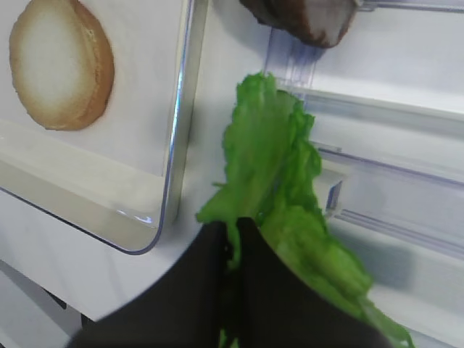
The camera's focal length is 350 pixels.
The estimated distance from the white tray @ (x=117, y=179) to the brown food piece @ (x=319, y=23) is 8 inches.
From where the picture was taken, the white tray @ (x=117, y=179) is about 10 inches away.
